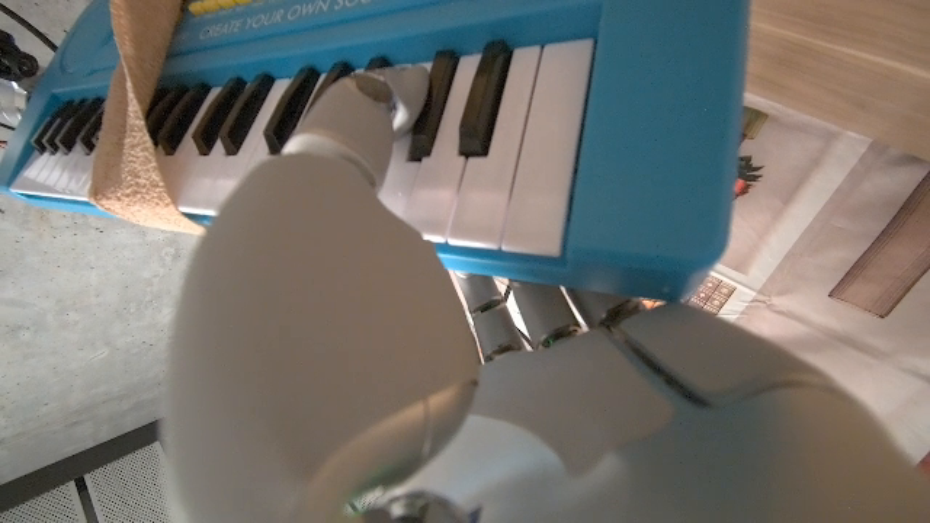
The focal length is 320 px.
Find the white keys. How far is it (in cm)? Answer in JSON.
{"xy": [486, 186], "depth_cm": 8.7}
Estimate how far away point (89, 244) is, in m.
0.714
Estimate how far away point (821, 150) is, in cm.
38.3
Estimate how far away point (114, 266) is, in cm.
77.1
